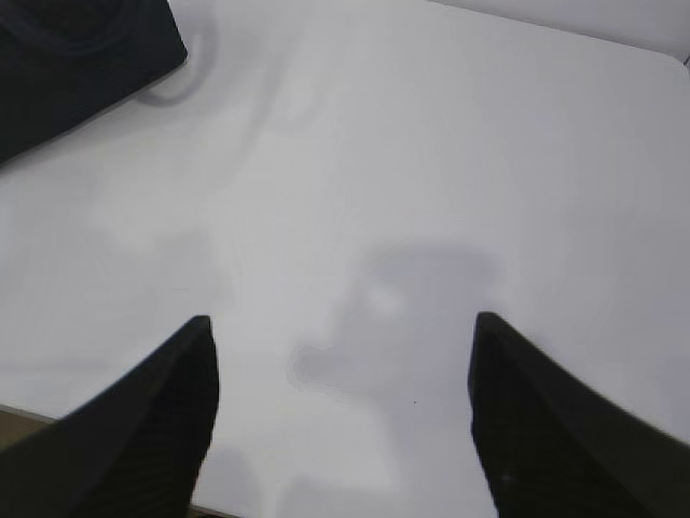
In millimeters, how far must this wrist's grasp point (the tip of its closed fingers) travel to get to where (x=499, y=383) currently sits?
37

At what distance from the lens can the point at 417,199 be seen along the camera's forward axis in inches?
17.94

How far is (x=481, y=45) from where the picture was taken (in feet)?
1.955

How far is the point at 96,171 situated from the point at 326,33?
0.285 metres

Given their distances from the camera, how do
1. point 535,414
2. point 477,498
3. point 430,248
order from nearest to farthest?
point 535,414
point 477,498
point 430,248

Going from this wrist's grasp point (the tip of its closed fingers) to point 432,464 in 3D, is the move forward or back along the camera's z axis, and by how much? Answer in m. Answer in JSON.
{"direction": "forward", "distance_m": 0.213}

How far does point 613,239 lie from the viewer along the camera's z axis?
45.4 cm

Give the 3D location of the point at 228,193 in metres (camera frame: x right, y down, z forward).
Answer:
(-0.099, -0.038, 0.437)

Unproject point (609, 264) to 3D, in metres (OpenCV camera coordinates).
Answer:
(0.215, 0.021, 0.438)

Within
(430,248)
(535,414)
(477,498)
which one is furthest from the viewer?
(430,248)

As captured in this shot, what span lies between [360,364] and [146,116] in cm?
29.5

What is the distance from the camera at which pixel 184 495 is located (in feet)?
0.316

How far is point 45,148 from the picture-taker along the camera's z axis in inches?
17.42

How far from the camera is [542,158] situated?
0.502 m

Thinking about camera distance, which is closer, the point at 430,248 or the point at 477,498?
the point at 477,498

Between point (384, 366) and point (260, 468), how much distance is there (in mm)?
103

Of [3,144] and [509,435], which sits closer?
[509,435]

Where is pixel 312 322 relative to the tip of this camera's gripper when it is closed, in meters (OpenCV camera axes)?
(-0.024, 0.034, 0.258)

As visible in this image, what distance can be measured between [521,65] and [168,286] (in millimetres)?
438

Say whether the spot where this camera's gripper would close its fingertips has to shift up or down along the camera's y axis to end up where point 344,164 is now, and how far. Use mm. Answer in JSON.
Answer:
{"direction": "up", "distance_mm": 92}

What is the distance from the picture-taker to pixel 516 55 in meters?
0.592

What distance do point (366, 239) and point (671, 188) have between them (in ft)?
0.983

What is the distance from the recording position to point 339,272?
0.405m

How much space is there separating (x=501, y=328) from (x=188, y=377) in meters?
0.062

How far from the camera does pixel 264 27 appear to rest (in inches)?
22.48

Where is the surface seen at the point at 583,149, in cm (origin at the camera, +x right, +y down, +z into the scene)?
(22.8, -8.7, 51.5)
